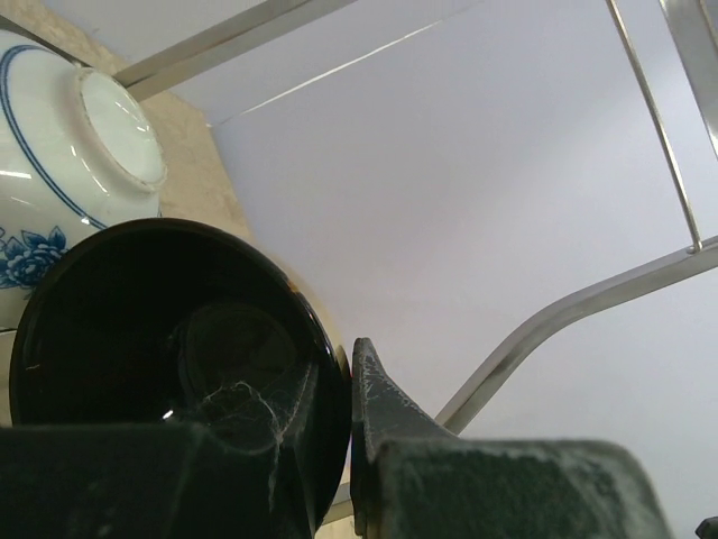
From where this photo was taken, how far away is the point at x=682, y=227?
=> about 59.5 centimetres
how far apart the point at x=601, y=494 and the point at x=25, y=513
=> about 4.0 centimetres
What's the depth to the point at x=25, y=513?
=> about 2.9 centimetres
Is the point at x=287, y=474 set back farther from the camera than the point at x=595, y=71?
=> no
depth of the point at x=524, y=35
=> about 62.0 centimetres
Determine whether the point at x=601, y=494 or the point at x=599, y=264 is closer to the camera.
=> the point at x=601, y=494
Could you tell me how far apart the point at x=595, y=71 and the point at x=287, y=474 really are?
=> about 71.3 centimetres
